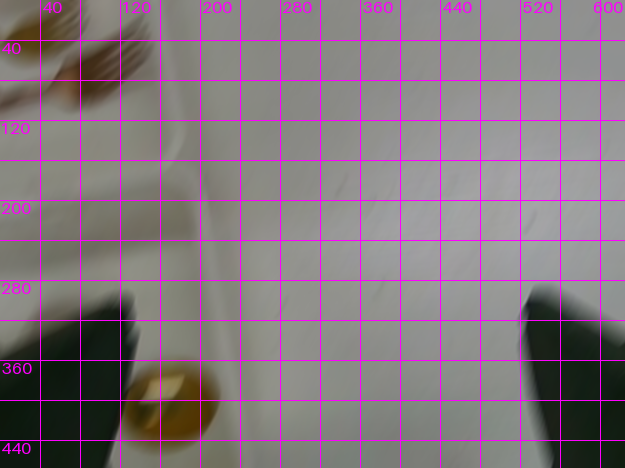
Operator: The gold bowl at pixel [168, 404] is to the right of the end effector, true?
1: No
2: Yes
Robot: 1: No
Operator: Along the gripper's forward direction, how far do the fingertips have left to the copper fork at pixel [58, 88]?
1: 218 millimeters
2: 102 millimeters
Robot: 1: 218 millimeters
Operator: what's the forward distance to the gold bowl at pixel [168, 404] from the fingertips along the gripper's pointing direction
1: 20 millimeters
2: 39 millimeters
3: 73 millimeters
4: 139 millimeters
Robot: 3: 73 millimeters
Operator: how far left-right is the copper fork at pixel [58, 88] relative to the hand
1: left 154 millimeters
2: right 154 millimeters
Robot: 1: left 154 millimeters
